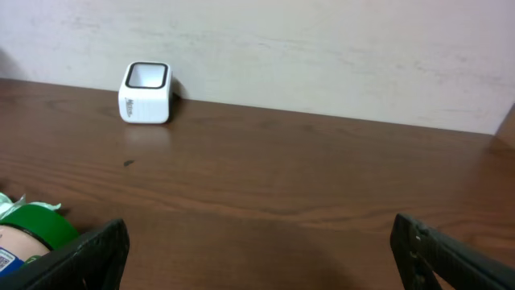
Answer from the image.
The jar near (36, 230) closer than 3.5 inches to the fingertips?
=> No
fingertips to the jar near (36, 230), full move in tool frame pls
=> 6.9 inches to the left / 3.0 inches down / 3.4 inches forward
